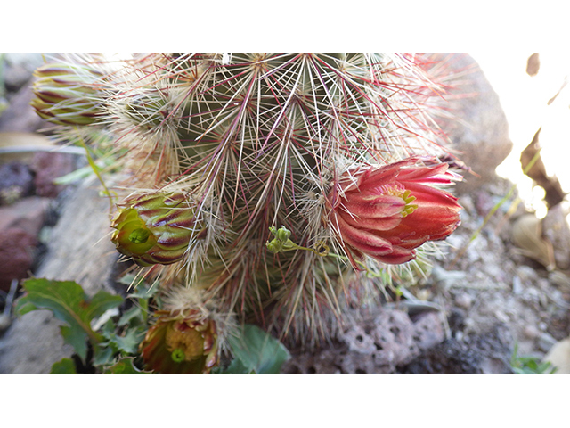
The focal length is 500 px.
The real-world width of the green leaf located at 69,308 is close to 2 cm.
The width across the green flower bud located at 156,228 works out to 2 cm.
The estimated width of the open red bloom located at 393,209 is 3 cm.
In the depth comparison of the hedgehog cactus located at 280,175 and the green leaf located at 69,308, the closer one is the hedgehog cactus.
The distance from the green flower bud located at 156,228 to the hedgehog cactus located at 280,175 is 4 cm.
